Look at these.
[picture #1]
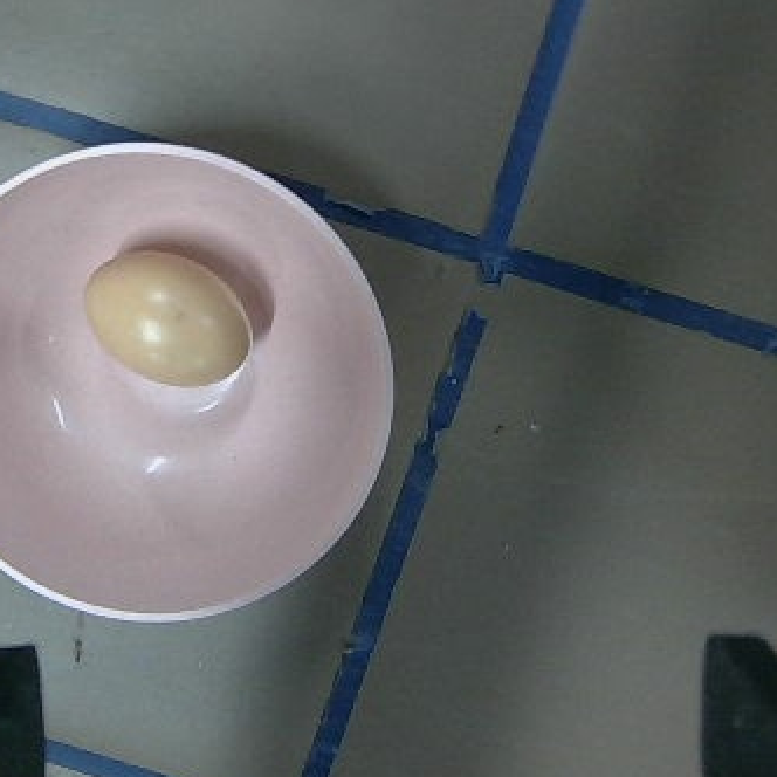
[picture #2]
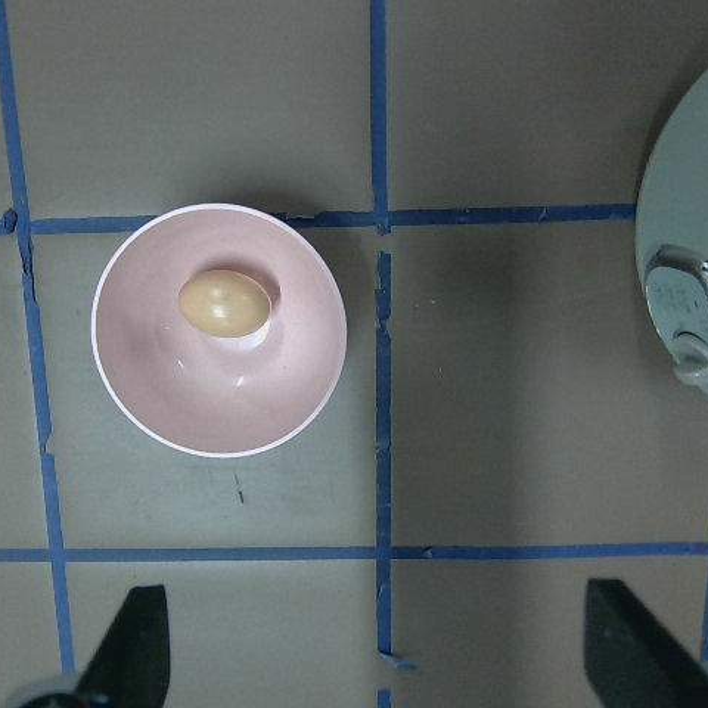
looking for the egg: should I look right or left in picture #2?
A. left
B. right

A.

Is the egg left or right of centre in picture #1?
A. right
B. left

B.

